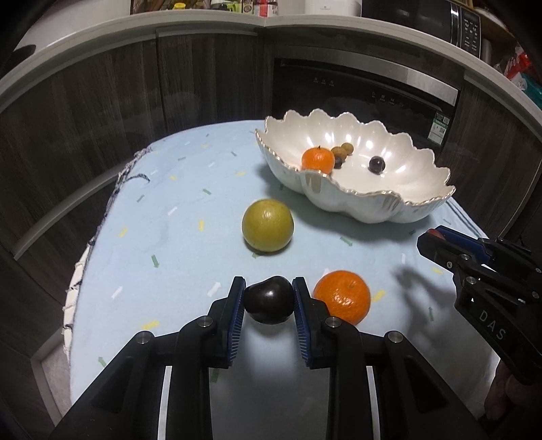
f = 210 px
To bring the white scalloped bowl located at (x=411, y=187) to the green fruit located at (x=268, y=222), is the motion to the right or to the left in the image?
left
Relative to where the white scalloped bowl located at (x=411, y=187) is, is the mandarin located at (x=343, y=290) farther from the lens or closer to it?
closer
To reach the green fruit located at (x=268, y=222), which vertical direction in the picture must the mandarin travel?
up
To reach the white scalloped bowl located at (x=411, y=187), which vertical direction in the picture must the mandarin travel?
up
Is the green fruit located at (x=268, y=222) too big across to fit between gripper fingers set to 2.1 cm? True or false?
true
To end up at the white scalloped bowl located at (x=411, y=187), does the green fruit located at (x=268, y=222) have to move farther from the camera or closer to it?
farther
